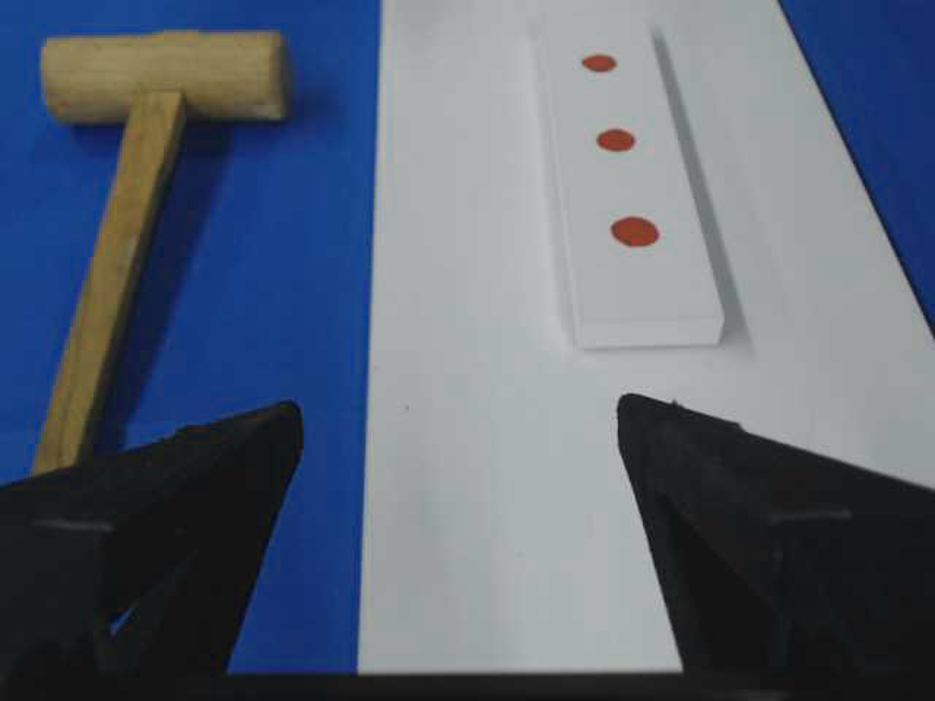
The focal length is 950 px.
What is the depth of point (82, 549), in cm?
8.6
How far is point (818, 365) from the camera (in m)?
0.37
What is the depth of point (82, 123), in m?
0.49
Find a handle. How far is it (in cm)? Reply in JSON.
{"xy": [157, 113], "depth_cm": 46.0}
